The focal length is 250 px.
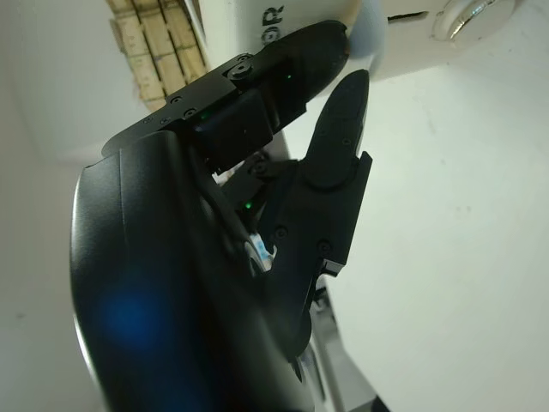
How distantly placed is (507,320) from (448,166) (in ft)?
0.464

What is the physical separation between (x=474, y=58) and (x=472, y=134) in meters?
0.051

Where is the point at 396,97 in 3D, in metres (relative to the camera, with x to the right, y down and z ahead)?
(0.123, -0.097, 0.242)

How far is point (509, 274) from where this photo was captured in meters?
0.197

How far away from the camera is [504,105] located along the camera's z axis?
158mm

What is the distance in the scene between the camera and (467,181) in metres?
0.204

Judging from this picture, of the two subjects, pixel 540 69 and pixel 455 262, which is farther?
pixel 455 262

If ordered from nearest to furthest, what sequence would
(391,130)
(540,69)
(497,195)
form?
(540,69)
(497,195)
(391,130)

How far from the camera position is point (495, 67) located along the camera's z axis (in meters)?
0.156

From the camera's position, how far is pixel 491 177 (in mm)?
184

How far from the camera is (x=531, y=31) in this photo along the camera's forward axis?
131mm

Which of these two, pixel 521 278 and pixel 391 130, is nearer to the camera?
pixel 521 278

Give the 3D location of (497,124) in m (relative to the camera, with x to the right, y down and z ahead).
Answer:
(0.153, -0.050, 0.167)

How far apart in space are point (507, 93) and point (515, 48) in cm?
2.6

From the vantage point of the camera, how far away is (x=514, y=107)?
154 mm

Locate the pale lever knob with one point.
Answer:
(371, 33)

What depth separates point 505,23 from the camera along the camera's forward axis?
0.141 m

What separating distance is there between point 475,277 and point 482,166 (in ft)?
0.356
